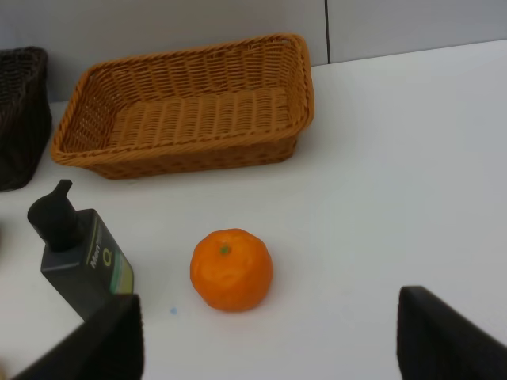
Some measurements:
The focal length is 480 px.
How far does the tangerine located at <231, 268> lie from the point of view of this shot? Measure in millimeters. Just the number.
390
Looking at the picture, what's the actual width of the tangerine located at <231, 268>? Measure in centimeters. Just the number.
7.2
